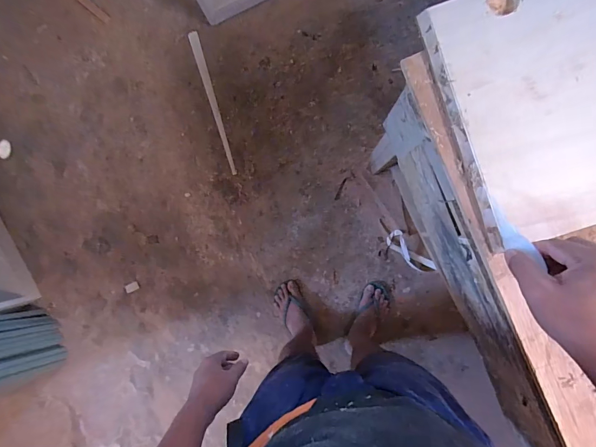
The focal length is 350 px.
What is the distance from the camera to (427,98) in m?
0.46

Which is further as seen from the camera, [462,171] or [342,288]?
[342,288]

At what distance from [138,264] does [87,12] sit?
3.207ft

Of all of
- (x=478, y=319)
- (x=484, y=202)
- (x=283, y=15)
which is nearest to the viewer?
(x=484, y=202)

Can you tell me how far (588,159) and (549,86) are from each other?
0.10 meters

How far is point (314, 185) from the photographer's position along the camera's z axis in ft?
4.24

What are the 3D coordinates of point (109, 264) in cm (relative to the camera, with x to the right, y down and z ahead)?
(-73.9, 16.0, 136.0)

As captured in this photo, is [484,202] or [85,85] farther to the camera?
[85,85]

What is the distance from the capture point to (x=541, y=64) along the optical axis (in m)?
0.43

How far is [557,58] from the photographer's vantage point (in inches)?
16.94

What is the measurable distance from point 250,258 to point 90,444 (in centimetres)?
99.2

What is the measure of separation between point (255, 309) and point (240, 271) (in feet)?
0.51

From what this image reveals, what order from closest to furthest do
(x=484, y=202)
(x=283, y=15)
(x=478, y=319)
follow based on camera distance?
1. (x=484, y=202)
2. (x=478, y=319)
3. (x=283, y=15)

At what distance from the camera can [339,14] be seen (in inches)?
49.39

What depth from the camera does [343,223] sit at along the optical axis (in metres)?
1.30

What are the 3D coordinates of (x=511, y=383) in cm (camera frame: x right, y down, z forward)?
(39.5, 29.6, 64.5)

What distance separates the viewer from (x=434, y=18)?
436 millimetres

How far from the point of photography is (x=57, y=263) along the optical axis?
1.37 metres

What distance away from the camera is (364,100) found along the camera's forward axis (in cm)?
127.2

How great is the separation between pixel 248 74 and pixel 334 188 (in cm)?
53.6

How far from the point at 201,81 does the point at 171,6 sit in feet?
0.93

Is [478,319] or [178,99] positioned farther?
[178,99]

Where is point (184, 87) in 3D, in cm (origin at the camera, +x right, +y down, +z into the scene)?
(-42.6, -51.3, 131.0)
